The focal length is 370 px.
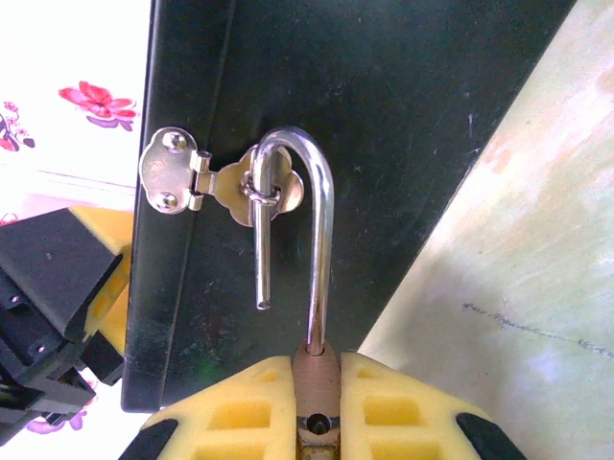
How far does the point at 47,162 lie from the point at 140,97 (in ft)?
0.891

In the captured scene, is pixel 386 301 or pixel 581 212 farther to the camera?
pixel 386 301

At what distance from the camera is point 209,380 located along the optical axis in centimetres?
14.7

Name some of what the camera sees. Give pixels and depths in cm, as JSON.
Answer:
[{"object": "latch", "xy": [193, 183], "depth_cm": 9.1}]

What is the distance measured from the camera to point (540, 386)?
7.6 centimetres

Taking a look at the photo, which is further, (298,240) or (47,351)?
(47,351)

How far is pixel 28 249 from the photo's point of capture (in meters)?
0.153

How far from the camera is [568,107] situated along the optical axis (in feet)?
0.263

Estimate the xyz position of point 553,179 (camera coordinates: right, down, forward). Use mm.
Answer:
(53, -11, 81)

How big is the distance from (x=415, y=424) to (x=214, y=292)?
0.071 m

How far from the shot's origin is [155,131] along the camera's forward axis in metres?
0.082

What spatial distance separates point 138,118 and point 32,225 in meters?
0.546

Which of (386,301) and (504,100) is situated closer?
(504,100)

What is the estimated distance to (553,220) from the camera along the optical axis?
80 millimetres

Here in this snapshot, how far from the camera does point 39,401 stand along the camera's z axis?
151 mm

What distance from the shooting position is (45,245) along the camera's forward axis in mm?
155

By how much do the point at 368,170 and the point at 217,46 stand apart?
4.6cm

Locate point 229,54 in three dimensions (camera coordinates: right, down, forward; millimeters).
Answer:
(-17, -37, 77)
